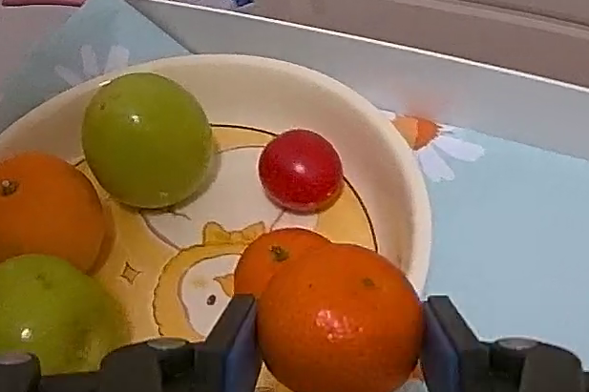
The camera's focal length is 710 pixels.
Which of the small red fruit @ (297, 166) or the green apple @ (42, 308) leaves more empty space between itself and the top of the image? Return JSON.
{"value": "the green apple"}
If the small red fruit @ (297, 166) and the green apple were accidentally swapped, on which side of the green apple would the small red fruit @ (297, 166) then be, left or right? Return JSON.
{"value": "left"}
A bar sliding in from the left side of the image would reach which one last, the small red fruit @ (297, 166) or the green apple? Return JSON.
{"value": "the small red fruit"}
